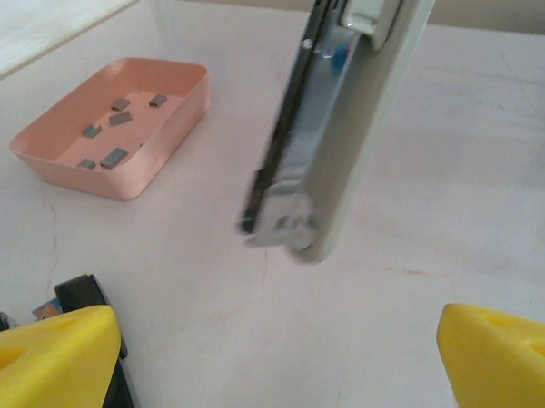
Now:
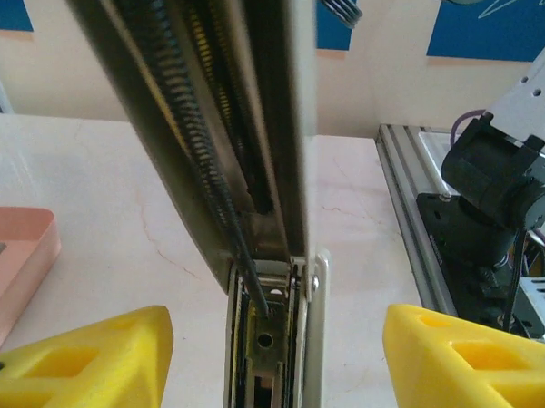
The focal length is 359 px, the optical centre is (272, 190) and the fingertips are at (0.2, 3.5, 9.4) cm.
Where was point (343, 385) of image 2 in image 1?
[476, 266]
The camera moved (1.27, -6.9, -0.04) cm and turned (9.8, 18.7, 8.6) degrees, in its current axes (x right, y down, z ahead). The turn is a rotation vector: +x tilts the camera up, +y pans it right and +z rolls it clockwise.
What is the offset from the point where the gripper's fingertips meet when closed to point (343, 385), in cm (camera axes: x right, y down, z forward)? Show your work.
Match in image 1: (476, 266)
Lens distortion: small
With the camera's turn undone = (476, 266) rotated by (-9.8, -18.7, -8.6) degrees = (359, 298)
Parallax in y = 298 - 385 = -87 px
Pixels from centre = 298 - 190 = 108 px
Depth = (focal length * move down - pixels from centre * move ahead) / parallax = (359 * (-6.9) - 108 * (-0.04)) / (-87) = (-2477.1 - (-4.32)) / (-87) = -2472.78 / (-87) = 28.4 cm
Right of the camera ≈ 5.8 cm
Down from the camera ≈ 15.6 cm
Offset = (right, down, depth) - fingertips = (5.8, 15.6, 28.4) - (0.2, 3.5, 9.4) = (5.6, 12.1, 19.0) cm
Is that point where the fingertips would close? no
